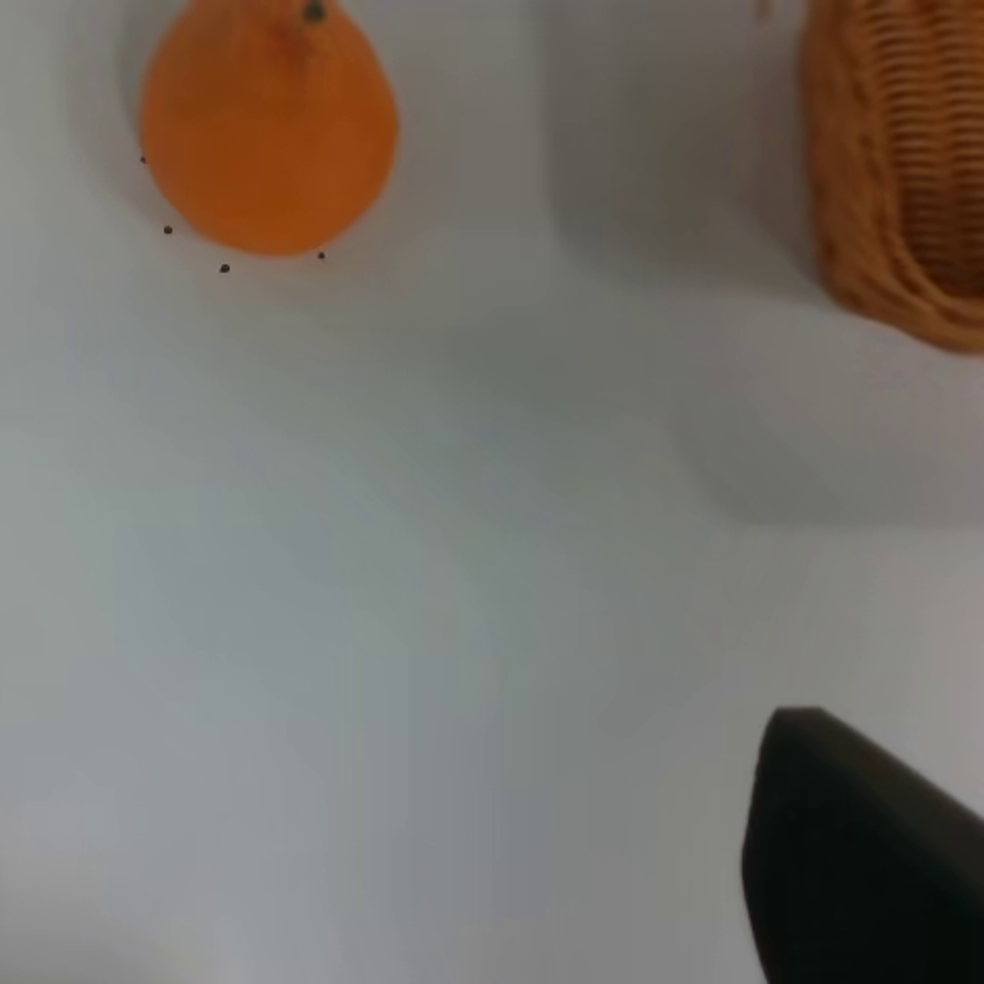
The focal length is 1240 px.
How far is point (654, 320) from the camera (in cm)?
43.8
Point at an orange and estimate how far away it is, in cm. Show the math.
Location: (269, 128)
Opposite edges: (138, 129), (398, 129)
Span in pixels = 398 - 138 = 260 px
Physical span ~ 8.9 cm
Depth = focal length * physical span / span in pixels = 1240 * 8.9 / 260 = 42.4 cm
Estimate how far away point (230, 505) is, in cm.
41.9
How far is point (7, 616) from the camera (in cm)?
40.9
